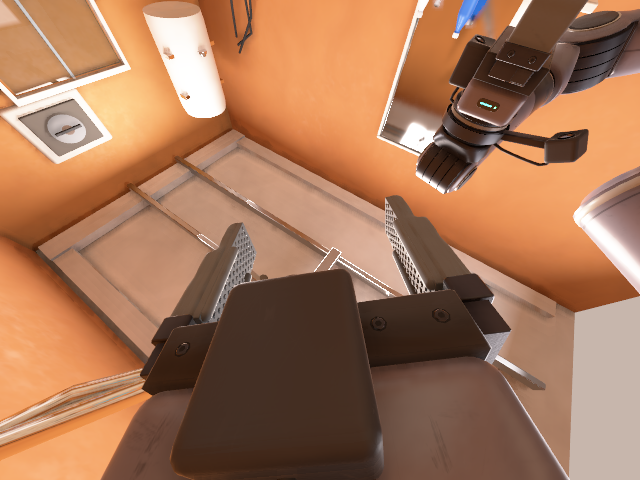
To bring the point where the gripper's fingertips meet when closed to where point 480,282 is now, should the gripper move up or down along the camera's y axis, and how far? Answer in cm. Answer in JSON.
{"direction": "down", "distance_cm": 2.4}

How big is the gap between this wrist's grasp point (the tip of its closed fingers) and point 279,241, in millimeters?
1769

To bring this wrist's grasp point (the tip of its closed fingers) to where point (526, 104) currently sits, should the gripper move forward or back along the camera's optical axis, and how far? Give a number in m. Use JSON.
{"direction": "forward", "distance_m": 0.152}

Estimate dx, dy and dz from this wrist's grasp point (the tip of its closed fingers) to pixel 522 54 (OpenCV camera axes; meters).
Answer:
(0.152, -0.128, 0.009)

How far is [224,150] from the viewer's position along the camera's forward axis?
236.9 centimetres

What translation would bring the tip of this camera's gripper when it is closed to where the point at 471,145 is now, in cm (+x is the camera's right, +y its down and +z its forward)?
(17.6, -9.9, 10.2)

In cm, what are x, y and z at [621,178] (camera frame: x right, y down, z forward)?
(39.3, -8.0, 29.5)

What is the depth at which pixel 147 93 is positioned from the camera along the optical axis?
177.6cm

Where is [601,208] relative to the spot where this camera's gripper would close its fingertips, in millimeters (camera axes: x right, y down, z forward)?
(382, -33, 148)

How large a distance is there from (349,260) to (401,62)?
130.6 cm

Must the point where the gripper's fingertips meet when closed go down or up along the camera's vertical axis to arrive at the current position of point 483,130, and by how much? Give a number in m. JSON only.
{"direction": "up", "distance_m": 0.108}

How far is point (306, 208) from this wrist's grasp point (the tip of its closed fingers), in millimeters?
1970

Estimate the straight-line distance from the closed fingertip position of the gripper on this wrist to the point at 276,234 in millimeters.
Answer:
1809

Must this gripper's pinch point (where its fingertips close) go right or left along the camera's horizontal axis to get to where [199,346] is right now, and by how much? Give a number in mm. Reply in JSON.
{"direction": "left", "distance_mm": 35}

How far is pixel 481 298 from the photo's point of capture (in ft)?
0.251

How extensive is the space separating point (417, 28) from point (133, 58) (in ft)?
6.165

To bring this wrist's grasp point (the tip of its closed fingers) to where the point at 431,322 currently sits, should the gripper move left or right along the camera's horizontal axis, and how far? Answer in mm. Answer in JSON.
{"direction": "right", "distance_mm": 34}

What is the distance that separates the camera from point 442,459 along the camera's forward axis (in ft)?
0.137

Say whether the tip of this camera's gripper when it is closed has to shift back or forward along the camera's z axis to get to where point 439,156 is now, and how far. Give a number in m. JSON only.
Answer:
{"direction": "forward", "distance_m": 0.135}

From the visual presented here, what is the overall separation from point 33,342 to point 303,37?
205.9 centimetres
